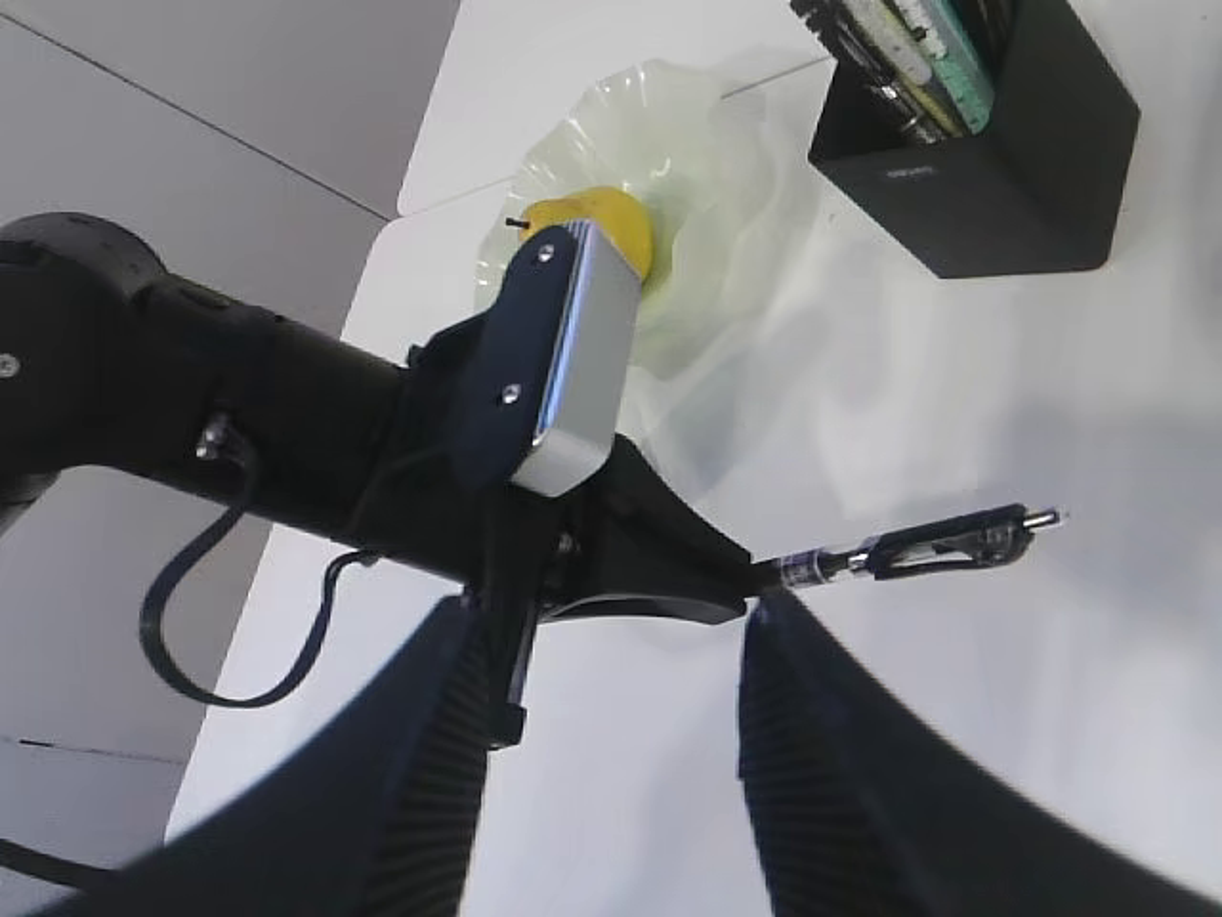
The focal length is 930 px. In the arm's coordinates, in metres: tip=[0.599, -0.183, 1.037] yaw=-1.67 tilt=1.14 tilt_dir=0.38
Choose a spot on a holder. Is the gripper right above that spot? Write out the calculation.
Holder: pixel (974, 165)
Where the gripper would land: (1196, 798)
Error right in the picture ~ 0.010 m, after correcting for the viewing angle (in raw pixels, the point is left of the landing spot)
Error up in the picture ~ 0.197 m
Picture right, in the arm's axes = (cos(yaw), sin(yaw)) = (cos(-1.67), sin(-1.67)) = (-0.099, -0.995)
Picture up, in the arm's axes = (-sin(yaw), cos(yaw)) = (0.995, -0.099)
Move = error right * picture right + error up * picture up = 0.010 * (-0.099, -0.995) + 0.197 * (0.995, -0.099) = (0.195, -0.029) m
Goal = tip + move = (0.599, -0.183) + (0.195, -0.029) = (0.794, -0.212) m
Distance to move = sqrt(0.195**2 + (-0.029)**2) = 0.197 m
Lined up (within 0.02 m)? 0.197 >= 0.02, so no
